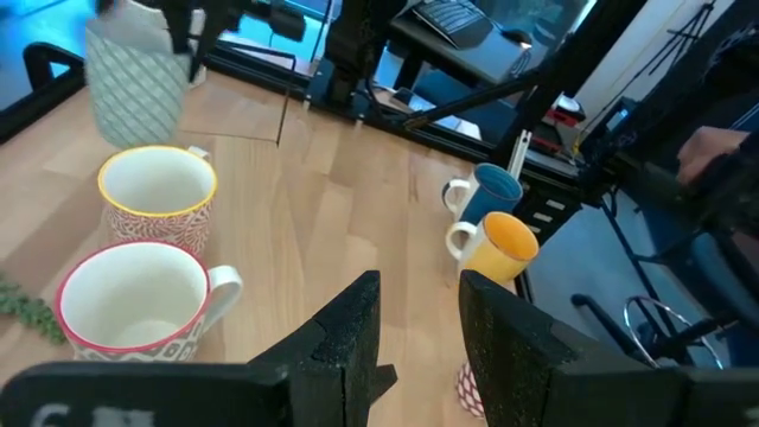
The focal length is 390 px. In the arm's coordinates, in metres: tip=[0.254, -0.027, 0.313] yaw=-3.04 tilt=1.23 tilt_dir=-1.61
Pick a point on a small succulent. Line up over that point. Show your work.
Small succulent: at (19, 306)
Spot straight below the gripper: below the image
Error right in the image ≈ -0.241 m
Error up in the image ≈ 0.135 m
Image right, in the arm's axes = (cos(yaw), sin(yaw)) = (cos(-3.04), sin(-3.04)) = (-0.995, -0.101)
Image up, in the arm's axes = (-sin(yaw), cos(yaw)) = (0.101, -0.995)
Move = error right × image right + error up × image up = -0.241 × (-0.995, -0.101) + 0.135 × (0.101, -0.995) = (0.253, -0.110) m
Goal = tip + move = (0.254, -0.027) + (0.253, -0.110) = (0.507, -0.137) m
Distance to move = √(0.253² + (-0.110)²) = 0.276 m
Lined up before the move (within 0.02 m)? 0.276 ≥ 0.02, so no
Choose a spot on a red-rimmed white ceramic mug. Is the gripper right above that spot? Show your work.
Red-rimmed white ceramic mug: at (138, 308)
Spot straight below the gripper: below the image
Error right in the image ≈ -0.130 m
Error up in the image ≈ 0.112 m
Image right, in the arm's axes = (cos(yaw), sin(yaw)) = (cos(-3.04), sin(-3.04)) = (-0.995, -0.101)
Image up, in the arm's axes = (-sin(yaw), cos(yaw)) = (0.101, -0.995)
Move = error right × image right + error up × image up = -0.130 × (-0.995, -0.101) + 0.112 × (0.101, -0.995) = (0.141, -0.098) m
Goal = tip + move = (0.254, -0.027) + (0.141, -0.098) = (0.395, -0.125) m
Distance to move = √(0.141² + (-0.098)²) = 0.172 m
Lined up (within 0.02 m)? 0.172 ≥ 0.02, so no
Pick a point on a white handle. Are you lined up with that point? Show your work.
White handle: at (463, 225)
Spot straight below the gripper: below the image
Error right in the image ≈ 0.199 m
Error up in the image ≈ 0.333 m
Image right, in the arm's axes = (cos(yaw), sin(yaw)) = (cos(-3.04), sin(-3.04)) = (-0.995, -0.101)
Image up, in the arm's axes = (-sin(yaw), cos(yaw)) = (0.101, -0.995)
Move = error right × image right + error up × image up = 0.199 × (-0.995, -0.101) + 0.333 × (0.101, -0.995) = (-0.164, -0.351) m
Goal = tip + move = (0.254, -0.027) + (-0.164, -0.351) = (0.090, -0.378) m
Distance to move = √((-0.164)² + (-0.351)²) = 0.387 m
Lined up (within 0.02 m)? 0.387 ≥ 0.02, so no
